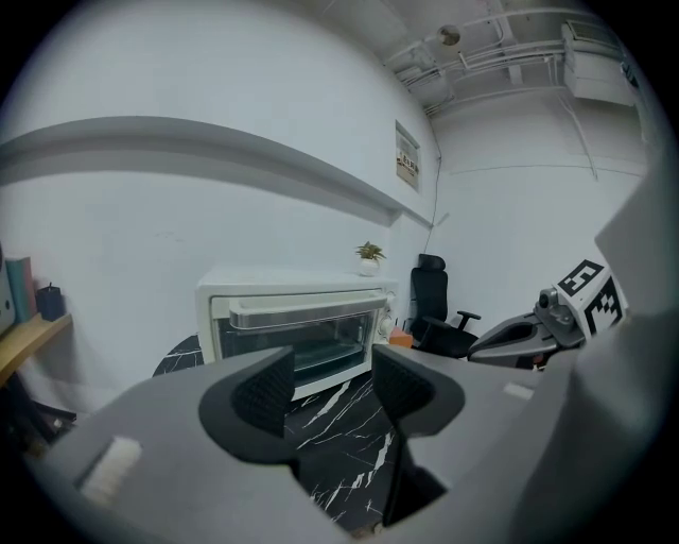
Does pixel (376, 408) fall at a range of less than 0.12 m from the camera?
No
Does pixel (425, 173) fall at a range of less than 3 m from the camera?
Yes
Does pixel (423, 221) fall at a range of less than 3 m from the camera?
Yes
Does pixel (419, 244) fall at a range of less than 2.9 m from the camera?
Yes
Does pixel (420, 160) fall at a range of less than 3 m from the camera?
Yes
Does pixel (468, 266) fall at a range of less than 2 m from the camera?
Yes
